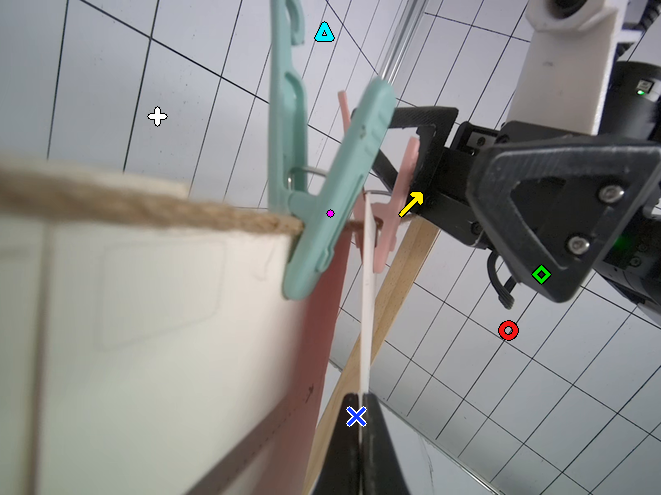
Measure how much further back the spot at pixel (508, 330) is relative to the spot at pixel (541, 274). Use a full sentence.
The depth offset of the spot at pixel (508, 330) relative to the spot at pixel (541, 274) is 43.5 centimetres.

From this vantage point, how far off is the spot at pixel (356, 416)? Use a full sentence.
From the look of it, the spot at pixel (356, 416) is 7.9 centimetres from the camera.

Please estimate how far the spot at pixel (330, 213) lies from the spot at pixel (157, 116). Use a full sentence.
The Euclidean distance from the spot at pixel (330, 213) to the spot at pixel (157, 116) measures 32.5 centimetres.

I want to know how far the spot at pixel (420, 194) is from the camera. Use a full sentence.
The photo places the spot at pixel (420, 194) at a depth of 18.0 centimetres.

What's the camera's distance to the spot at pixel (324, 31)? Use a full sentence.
Relative to the camera, the spot at pixel (324, 31) sits at a depth of 42.8 centimetres.

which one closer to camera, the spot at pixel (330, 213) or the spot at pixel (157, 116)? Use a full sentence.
Looking at the spot at pixel (330, 213) and the spot at pixel (157, 116), the camera sits closer to the spot at pixel (330, 213).

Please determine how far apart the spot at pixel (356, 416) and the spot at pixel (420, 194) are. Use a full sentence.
The segment joining the spot at pixel (356, 416) and the spot at pixel (420, 194) has a length of 13.8 centimetres.

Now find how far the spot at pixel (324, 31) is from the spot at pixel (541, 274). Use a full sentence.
Between the spot at pixel (541, 274) and the spot at pixel (324, 31), the distance is 46.4 centimetres.

